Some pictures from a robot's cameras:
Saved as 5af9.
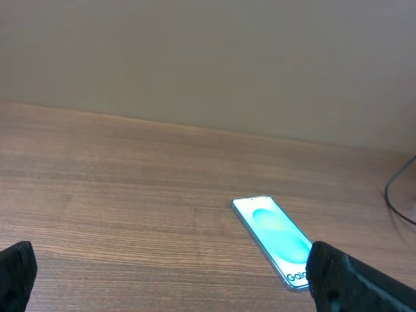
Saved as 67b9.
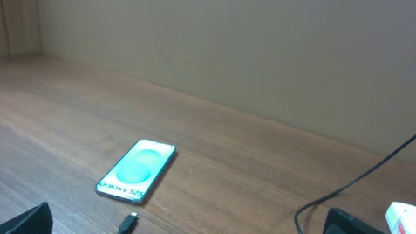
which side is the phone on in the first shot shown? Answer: Right
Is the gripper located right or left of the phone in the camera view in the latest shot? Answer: Right
